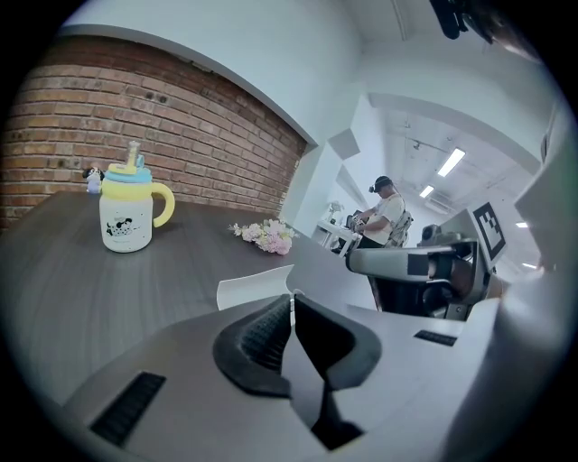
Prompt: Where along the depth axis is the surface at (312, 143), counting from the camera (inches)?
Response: That's 40.6 inches.

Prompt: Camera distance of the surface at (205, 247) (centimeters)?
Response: I'd estimate 32.3 centimeters.

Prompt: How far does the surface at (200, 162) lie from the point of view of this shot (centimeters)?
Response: It's roughly 61.9 centimeters from the lens.

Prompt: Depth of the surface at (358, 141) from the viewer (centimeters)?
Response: Depth: 102.8 centimeters.

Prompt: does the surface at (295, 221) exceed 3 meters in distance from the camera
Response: no

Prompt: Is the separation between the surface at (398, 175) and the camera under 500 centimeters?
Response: yes

